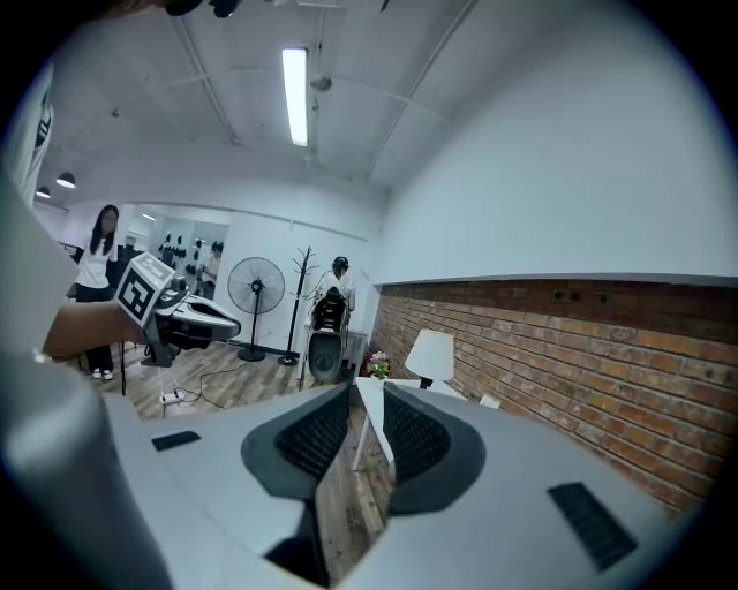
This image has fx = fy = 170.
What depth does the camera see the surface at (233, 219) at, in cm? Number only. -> 219.4
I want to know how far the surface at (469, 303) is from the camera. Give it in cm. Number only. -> 100.9
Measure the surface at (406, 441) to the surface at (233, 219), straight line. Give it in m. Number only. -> 3.275
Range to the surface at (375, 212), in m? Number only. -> 2.709
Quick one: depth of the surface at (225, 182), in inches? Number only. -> 82.1
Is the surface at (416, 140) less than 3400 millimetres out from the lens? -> yes
